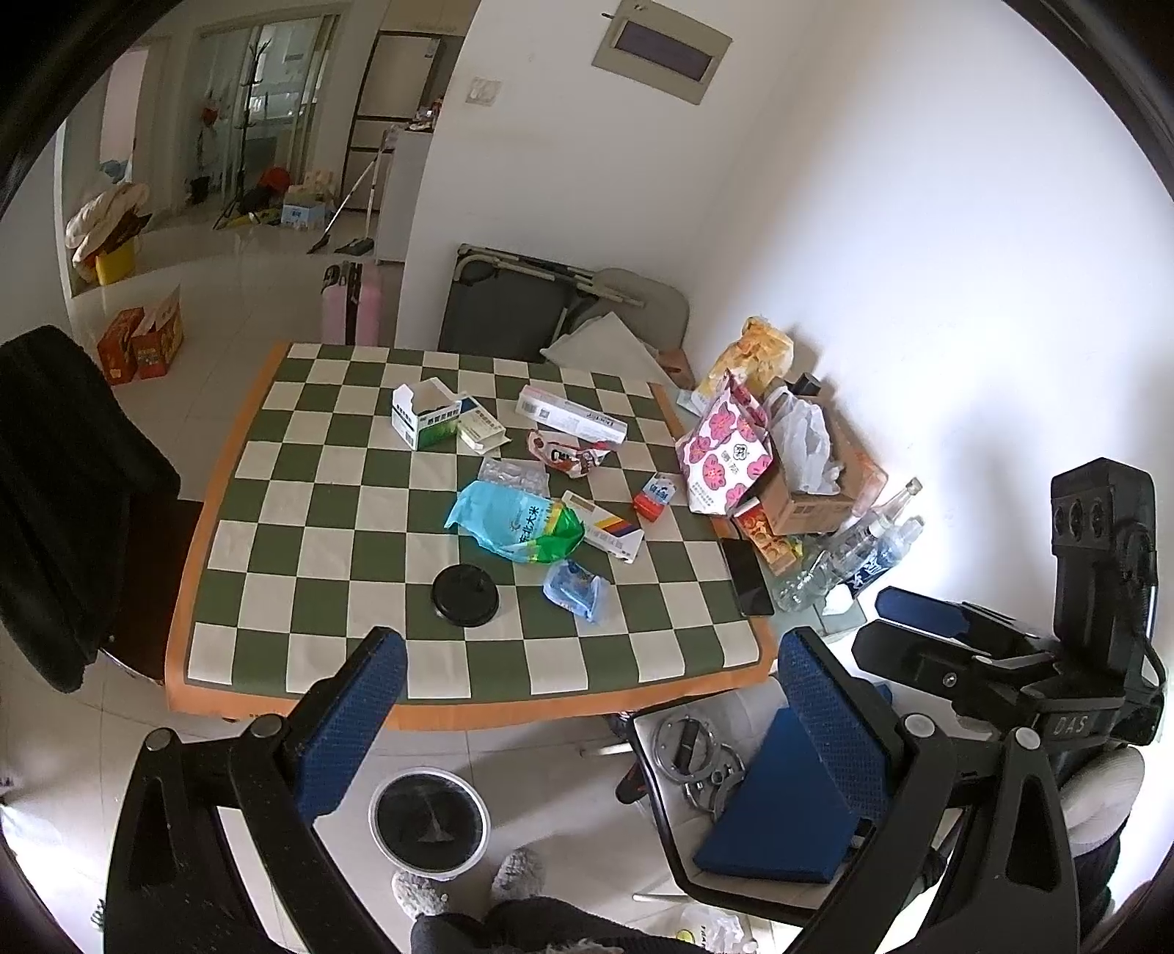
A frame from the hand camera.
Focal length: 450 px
Input: Would nudging the red-and-white wrapper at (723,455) rightward in the camera's view give it more room from the round lid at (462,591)?
Output: yes
Input: To grab the round lid from the side while staying clear of the red-and-white wrapper, approach from its right or left side, camera's view?
Output: left
